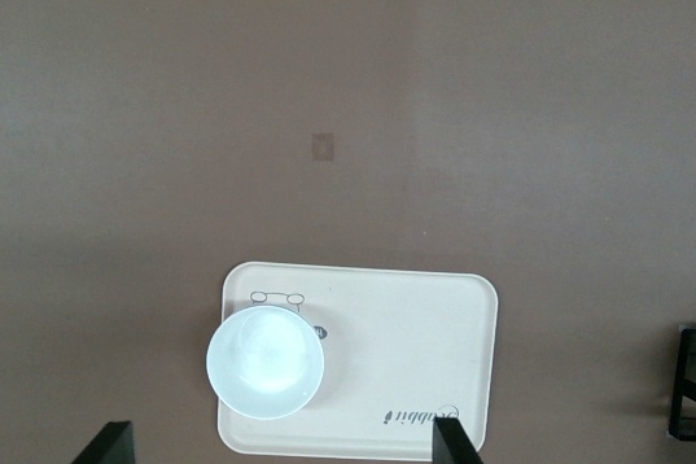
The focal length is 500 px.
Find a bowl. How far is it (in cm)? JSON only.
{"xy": [265, 364], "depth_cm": 55.2}
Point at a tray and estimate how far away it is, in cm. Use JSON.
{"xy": [419, 350], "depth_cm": 57.0}
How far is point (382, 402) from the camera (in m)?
0.575
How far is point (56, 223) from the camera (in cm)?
54.9
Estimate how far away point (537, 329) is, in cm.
57.3
